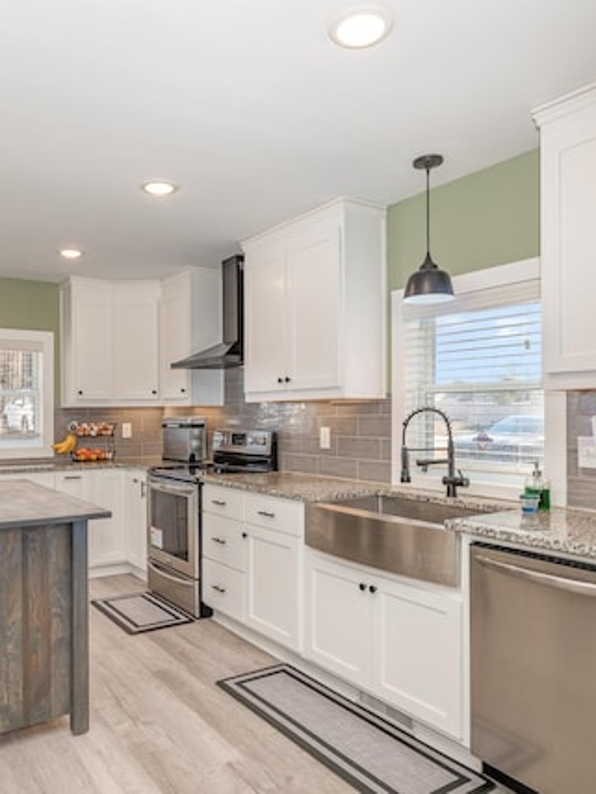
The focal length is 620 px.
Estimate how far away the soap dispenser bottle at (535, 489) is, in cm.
243.6
